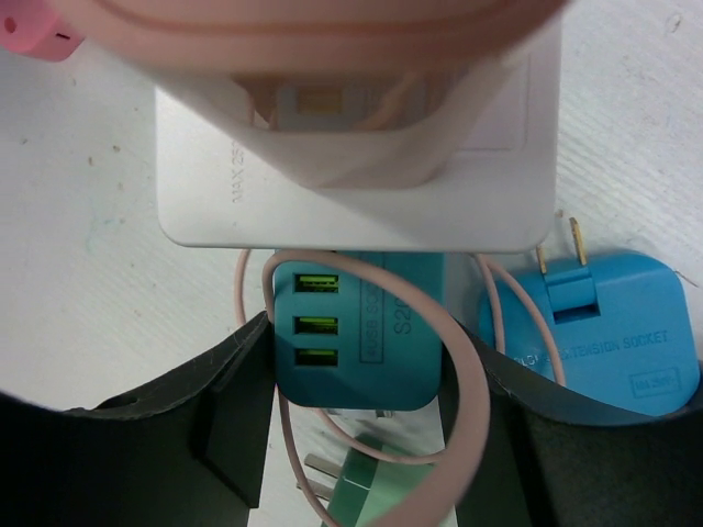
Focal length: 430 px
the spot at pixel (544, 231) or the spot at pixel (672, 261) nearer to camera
the spot at pixel (544, 231)

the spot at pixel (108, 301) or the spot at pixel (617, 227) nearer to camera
the spot at pixel (617, 227)

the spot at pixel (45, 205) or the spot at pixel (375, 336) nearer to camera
the spot at pixel (375, 336)

